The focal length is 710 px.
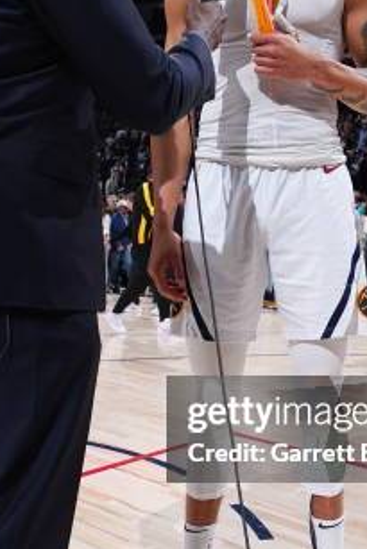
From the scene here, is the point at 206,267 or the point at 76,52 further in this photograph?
the point at 206,267

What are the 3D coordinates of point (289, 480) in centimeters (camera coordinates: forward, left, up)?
(319, -48, -92)

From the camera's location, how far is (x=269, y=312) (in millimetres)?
9670

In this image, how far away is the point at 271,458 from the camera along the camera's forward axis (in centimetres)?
352

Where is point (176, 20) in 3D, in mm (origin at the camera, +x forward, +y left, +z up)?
(1994, 19, 722)

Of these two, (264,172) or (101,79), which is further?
(264,172)

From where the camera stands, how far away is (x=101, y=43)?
1.12 meters

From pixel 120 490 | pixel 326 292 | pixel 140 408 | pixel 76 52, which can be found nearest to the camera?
pixel 76 52

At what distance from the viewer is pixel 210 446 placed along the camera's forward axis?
209cm

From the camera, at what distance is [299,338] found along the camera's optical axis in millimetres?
1824

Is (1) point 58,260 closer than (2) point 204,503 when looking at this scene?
Yes

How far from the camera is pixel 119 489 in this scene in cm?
312

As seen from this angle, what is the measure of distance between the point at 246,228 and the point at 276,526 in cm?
133

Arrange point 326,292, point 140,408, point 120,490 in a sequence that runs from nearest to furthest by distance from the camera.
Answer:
point 326,292 → point 120,490 → point 140,408

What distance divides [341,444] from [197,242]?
65cm

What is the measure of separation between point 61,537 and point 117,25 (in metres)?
0.85

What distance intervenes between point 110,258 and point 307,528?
899 centimetres

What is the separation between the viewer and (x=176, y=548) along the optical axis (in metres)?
2.52

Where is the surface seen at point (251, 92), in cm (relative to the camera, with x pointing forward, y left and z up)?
(188, -18, 49)

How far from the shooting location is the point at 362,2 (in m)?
1.86

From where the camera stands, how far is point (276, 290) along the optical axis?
186 centimetres

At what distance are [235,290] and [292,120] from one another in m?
0.47

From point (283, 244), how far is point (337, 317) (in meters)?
0.23
